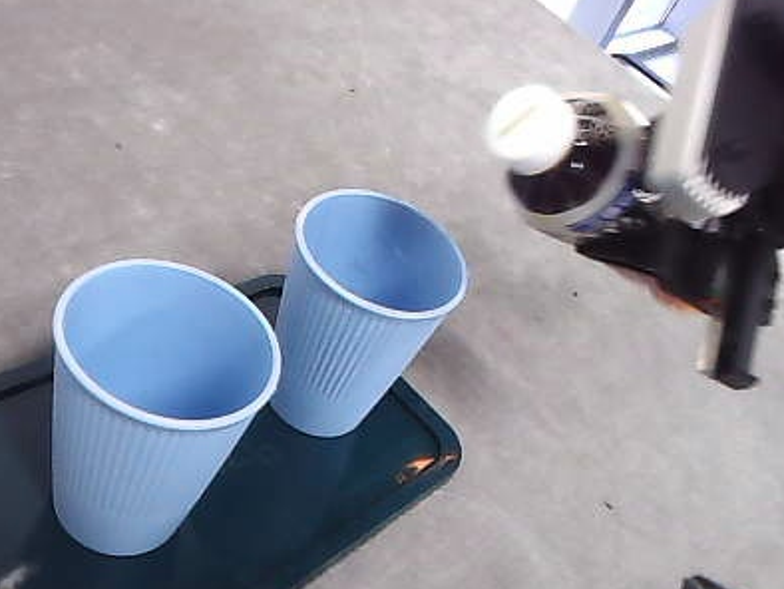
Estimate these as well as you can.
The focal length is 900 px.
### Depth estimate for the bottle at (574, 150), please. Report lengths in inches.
13.8 in.

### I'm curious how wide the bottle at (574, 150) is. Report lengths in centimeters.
5.5 cm.

